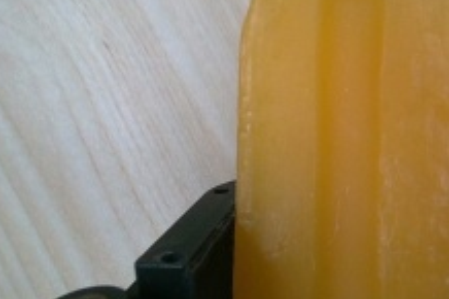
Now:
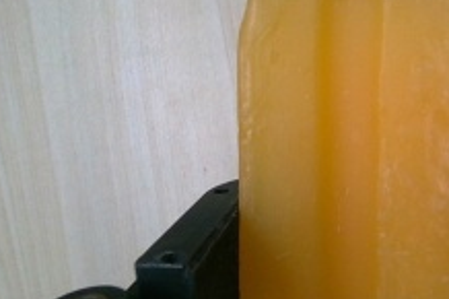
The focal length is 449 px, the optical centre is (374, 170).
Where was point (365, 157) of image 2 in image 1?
moved
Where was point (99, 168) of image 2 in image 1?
out of view
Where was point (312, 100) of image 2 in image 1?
moved
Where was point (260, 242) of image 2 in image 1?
moved
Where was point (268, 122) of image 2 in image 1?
moved
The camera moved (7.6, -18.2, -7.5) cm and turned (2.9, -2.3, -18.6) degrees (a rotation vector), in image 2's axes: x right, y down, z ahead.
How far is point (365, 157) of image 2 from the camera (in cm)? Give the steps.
Same point in image 1: it moved, so can't triangulate
Estimated depth ≈ 7.6 cm
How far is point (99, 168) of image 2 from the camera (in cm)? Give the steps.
Same point in image 1: out of view, so can't triangulate
Estimated depth ≈ 19.3 cm
